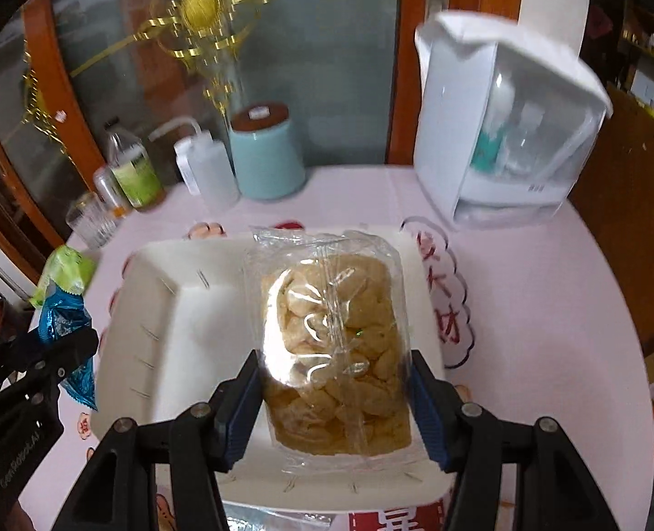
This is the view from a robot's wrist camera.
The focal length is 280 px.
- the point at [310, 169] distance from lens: 471 mm
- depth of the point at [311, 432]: 92 mm
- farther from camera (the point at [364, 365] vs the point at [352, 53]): the point at [352, 53]
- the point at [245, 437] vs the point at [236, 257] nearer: the point at [245, 437]
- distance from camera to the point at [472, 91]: 215 mm
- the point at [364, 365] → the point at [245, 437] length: 49 mm
